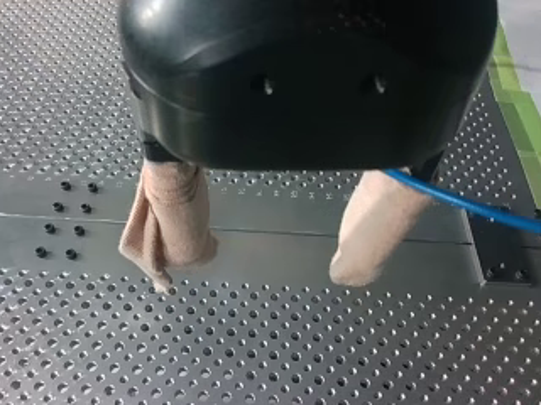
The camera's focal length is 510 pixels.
Prompt: Q: distance between the surface at (325, 336) and the surface at (506, 247)? Give it in centimeters. A rough figure will do. Answer in JSON.
Response: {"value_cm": 23}

Prompt: The surface at (273, 363) further away than the surface at (506, 247)? Answer in JSON.
Response: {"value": false}

Prompt: Give an estimate of the distance between the surface at (196, 287) and the surface at (81, 206). Give it in centimeters. A rough figure will do. Answer in JSON.
Response: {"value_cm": 17}

Prompt: Please tell me the depth of the surface at (196, 287) as seen from the camera. Give it in centimeters. A rough figure will do. Answer in JSON.
Response: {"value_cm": 50}

Prompt: Distance of the surface at (120, 142) relative to the surface at (475, 382)? Give it in centimeters. A rough figure will do. Answer in JSON.
Response: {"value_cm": 47}

Prompt: Determine whether the surface at (325, 336) or the surface at (81, 206) is closer to the camera. Answer in JSON.
Response: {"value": "surface at (325, 336)"}

Prompt: Looking at this photo, is the surface at (120, 142) or the surface at (475, 382) farther from where the picture was taken? Answer in JSON.
Response: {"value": "surface at (120, 142)"}

